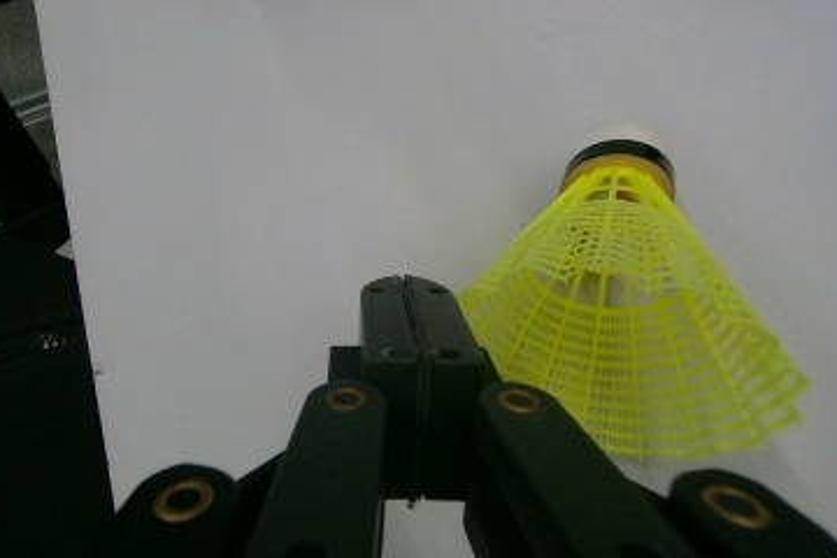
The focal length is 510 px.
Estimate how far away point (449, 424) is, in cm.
7.5
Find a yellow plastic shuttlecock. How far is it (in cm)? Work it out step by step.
Position in the image: (612, 319)
Edge pixels: (548, 211), (702, 455)
Size in the image = √((702 - 548)² + (455 - 211)²) = 289 px
True size ≈ 6.9 cm
Depth = focal length × true size / size in the image = 510 × 6.9 / 289 = 12.2 cm
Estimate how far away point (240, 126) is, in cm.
17.3
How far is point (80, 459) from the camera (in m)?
0.153
